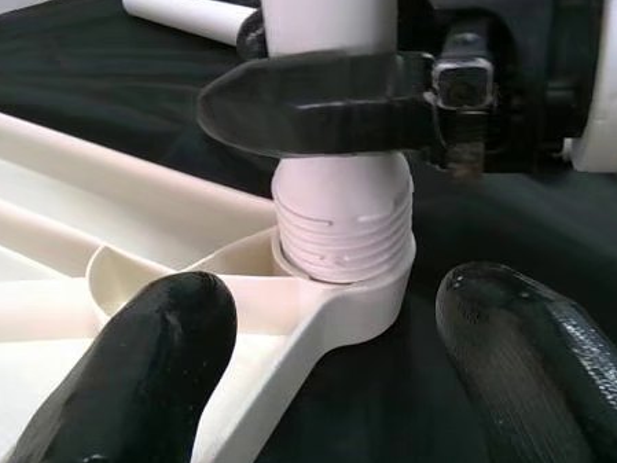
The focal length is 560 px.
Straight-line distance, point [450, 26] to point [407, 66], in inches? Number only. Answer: 0.5
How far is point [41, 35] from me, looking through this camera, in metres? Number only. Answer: 0.459
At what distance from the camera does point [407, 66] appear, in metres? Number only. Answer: 0.127
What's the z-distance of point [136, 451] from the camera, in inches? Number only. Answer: 2.3
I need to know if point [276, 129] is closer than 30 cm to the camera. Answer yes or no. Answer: Yes
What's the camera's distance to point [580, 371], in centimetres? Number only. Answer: 6.4
